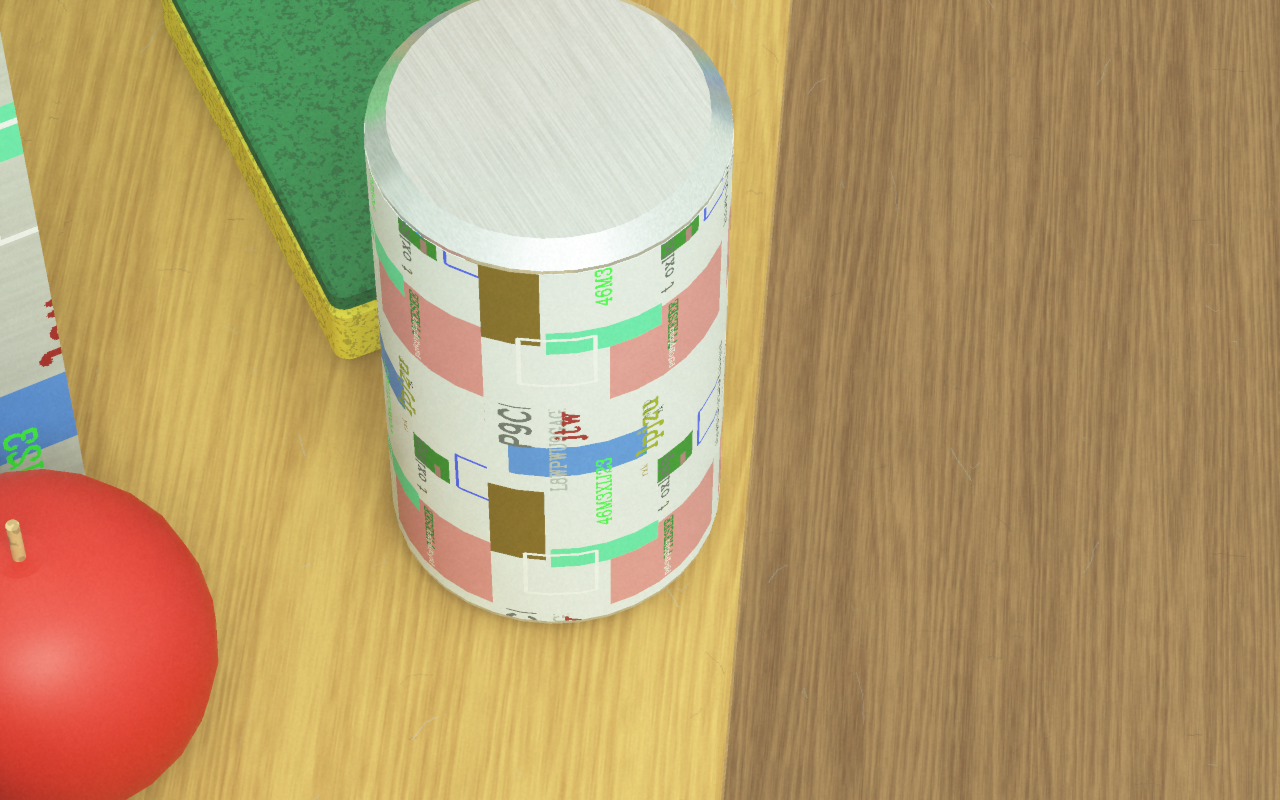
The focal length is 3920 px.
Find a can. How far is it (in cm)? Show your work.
Location: (552, 300)
Edges: (378, 312), (726, 312)
Size in pixels = 726 - 378 = 348 px
Real size ≈ 6.4 cm
Distance = focal length * real size / size in pixels = 3920 * 6.4 / 348 = 72.1 cm
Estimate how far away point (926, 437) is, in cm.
185.6
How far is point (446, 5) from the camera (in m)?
0.84
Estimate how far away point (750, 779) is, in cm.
174.7
